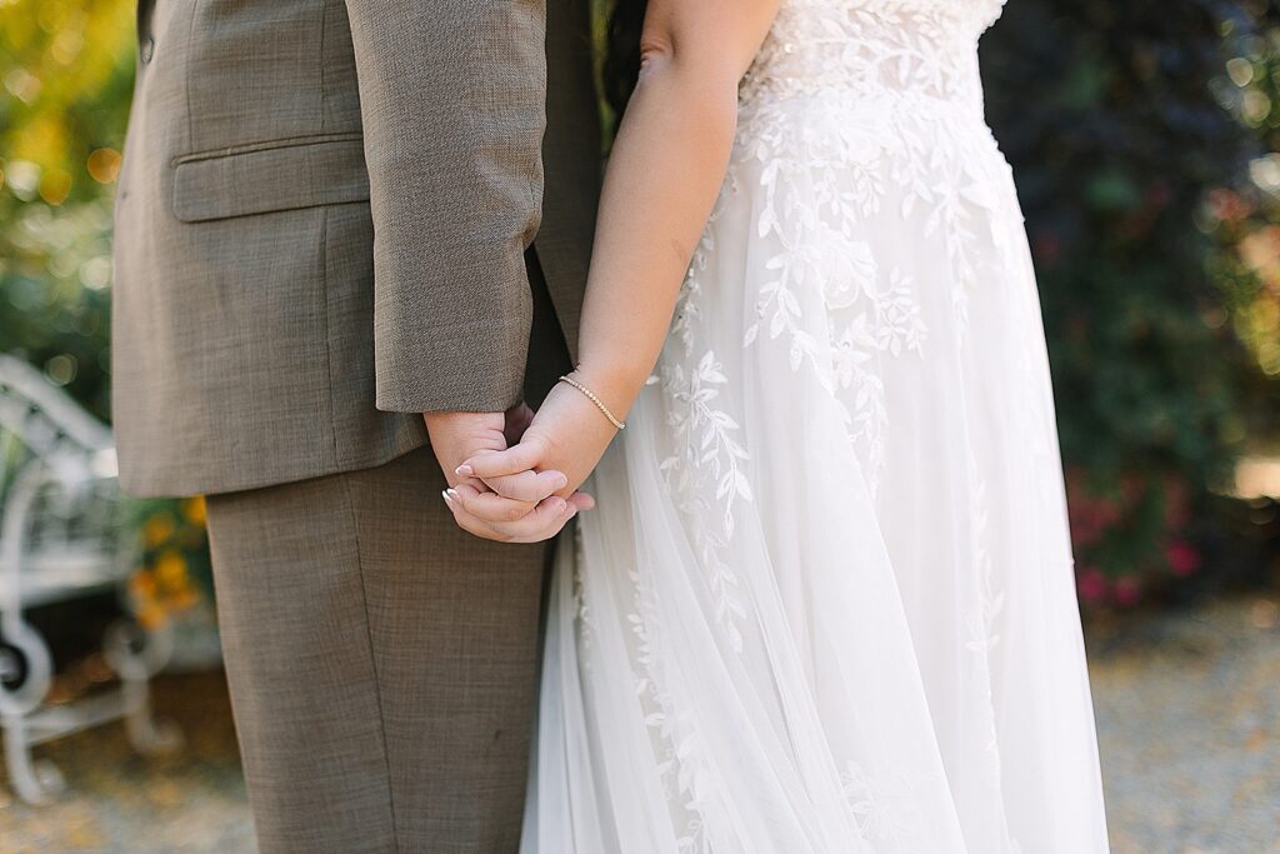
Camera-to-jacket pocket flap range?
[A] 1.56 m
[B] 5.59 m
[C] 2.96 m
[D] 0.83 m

A

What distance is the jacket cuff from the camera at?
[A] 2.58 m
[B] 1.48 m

B

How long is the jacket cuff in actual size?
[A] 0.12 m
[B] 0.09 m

A

